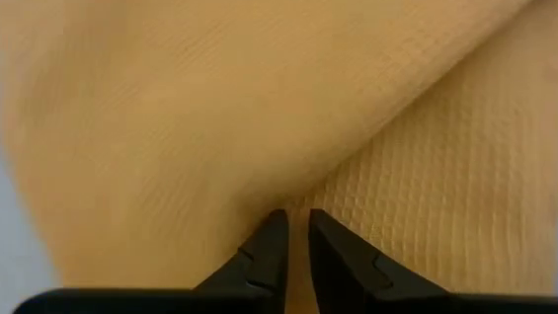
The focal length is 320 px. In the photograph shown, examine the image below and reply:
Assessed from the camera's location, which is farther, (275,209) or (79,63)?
(79,63)

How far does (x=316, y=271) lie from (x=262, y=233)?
2.2cm

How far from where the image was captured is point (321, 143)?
0.351ft

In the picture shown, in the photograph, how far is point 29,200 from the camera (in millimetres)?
127

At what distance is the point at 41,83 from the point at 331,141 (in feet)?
0.43

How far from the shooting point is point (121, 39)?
0.466 ft

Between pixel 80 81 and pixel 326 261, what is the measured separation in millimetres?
131

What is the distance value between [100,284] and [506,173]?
14.3 cm

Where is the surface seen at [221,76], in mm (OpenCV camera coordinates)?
(-22, -31, 126)

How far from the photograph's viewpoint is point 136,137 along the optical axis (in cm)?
12.7

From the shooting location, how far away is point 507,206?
0.324 ft

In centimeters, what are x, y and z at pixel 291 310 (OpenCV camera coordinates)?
(0.4, 4.9, 10.0)

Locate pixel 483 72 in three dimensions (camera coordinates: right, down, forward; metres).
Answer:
(0.071, -0.029, 0.114)

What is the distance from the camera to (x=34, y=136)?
135mm

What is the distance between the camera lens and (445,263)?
0.10m

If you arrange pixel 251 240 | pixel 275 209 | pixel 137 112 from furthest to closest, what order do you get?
pixel 137 112, pixel 275 209, pixel 251 240

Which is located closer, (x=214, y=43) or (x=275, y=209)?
(x=275, y=209)

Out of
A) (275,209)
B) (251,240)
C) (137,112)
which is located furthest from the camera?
(137,112)

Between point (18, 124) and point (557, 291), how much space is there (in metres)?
0.21

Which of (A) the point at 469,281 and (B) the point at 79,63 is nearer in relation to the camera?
(A) the point at 469,281

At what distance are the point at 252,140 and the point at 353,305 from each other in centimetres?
6.4

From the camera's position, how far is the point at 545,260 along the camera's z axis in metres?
0.09

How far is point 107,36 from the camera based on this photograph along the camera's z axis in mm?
143
